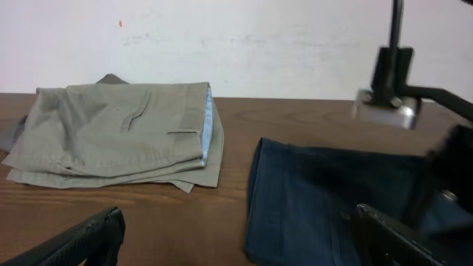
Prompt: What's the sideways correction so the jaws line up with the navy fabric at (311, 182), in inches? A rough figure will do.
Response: Right: 4 inches.

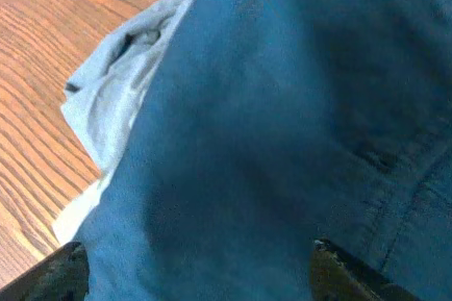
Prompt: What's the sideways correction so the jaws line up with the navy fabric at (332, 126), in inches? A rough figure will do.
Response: Right: 3 inches.

